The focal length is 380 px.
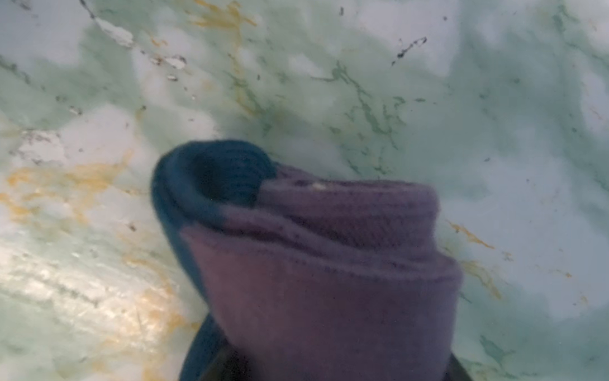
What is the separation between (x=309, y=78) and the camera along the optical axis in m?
0.116

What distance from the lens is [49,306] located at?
11.4cm

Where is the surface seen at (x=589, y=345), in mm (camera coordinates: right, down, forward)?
(112, 56, 145)

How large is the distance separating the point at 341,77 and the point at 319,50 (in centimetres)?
1.1

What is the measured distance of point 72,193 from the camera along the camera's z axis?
0.111 meters

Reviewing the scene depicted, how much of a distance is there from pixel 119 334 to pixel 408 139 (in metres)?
0.105

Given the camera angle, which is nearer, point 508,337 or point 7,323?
point 7,323

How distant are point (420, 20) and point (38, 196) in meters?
0.125

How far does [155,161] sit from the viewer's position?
0.113 metres

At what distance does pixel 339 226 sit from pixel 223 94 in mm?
58

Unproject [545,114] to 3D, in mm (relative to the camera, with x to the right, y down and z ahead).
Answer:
(89, -26, 130)

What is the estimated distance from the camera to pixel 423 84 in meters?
0.122

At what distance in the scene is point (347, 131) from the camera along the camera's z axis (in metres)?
0.120

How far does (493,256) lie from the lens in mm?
134

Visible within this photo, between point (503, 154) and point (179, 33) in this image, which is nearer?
point (179, 33)

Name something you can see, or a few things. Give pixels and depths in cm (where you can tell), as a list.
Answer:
- marble table (578,59): 12.9 cm
- socks (322,279)

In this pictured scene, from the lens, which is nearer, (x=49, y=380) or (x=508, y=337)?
(x=49, y=380)

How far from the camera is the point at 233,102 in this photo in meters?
0.114
